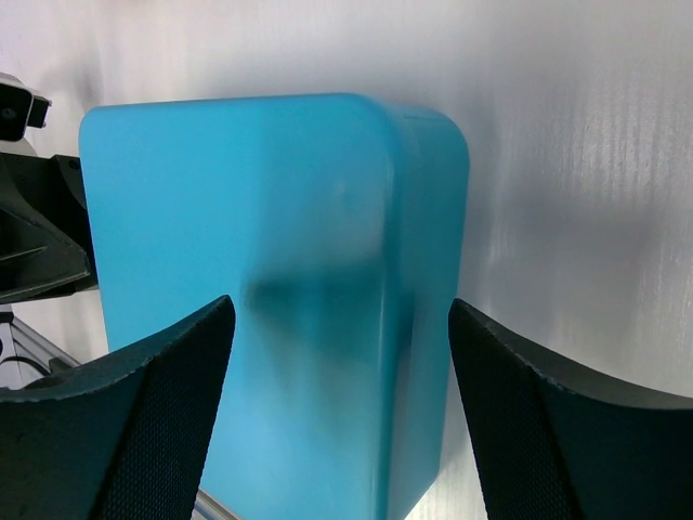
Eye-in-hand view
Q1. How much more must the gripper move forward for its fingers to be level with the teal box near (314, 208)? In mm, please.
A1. 13mm

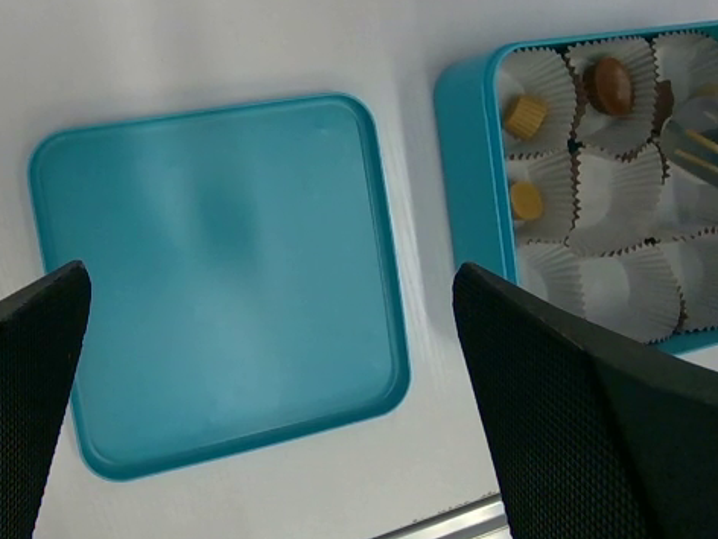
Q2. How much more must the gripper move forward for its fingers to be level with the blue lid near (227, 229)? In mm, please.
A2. 118mm

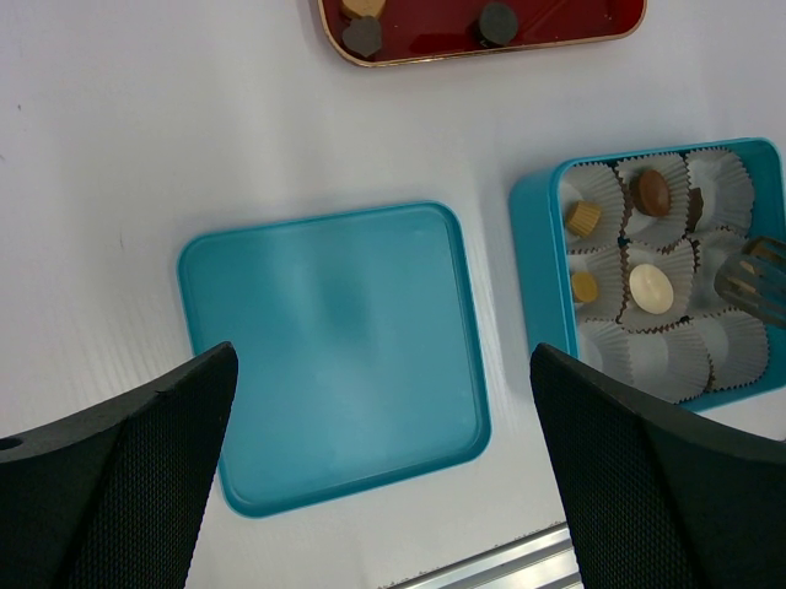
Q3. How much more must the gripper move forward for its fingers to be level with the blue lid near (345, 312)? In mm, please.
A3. 118mm

